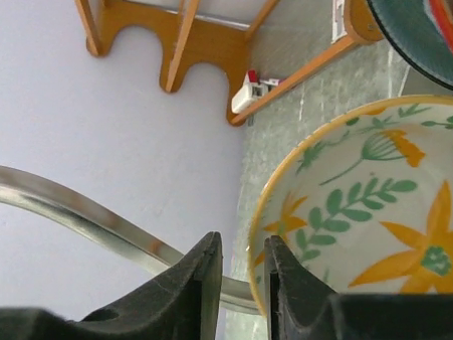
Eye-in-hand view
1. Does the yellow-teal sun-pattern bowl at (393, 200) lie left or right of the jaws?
Right.
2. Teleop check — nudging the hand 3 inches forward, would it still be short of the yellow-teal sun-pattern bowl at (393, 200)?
No.
